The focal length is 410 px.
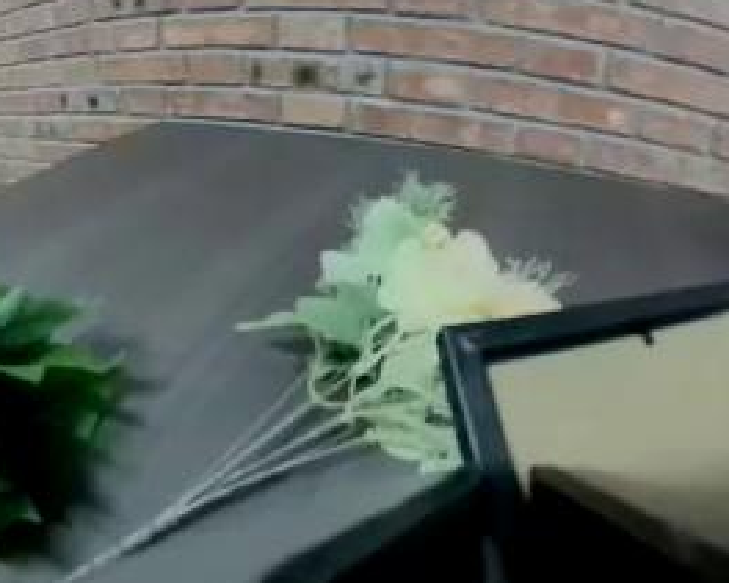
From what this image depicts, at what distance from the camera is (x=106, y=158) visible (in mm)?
561

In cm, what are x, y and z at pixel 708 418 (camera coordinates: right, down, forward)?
(11.6, 4.8, 11.1)

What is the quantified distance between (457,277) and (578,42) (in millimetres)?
450

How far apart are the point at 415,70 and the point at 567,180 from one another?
26.0cm

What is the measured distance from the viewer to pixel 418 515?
0.269ft

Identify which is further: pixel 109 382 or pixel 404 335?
pixel 109 382

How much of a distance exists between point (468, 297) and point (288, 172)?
1.215ft

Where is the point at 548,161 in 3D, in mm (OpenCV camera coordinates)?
(252, -185, 528)

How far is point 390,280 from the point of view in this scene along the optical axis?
205 millimetres

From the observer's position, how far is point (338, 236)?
1.211ft

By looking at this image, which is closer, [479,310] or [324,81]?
[479,310]

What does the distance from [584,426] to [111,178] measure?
57.4cm

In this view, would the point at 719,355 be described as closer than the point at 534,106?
Yes

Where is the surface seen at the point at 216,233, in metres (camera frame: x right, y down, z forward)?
(-0.132, -0.050, 0.378)

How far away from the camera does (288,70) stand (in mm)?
599

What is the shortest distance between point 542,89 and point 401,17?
8.48 inches

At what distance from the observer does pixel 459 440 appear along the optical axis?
0.376 ft

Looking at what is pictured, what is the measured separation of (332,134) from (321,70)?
96 millimetres

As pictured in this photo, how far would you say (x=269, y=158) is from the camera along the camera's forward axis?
53.7cm

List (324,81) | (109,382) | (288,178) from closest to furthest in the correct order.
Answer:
(109,382)
(288,178)
(324,81)

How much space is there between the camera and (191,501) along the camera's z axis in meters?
0.17

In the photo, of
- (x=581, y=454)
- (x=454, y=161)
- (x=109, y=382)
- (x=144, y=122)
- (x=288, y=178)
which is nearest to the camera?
(x=581, y=454)

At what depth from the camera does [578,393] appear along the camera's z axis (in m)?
0.12
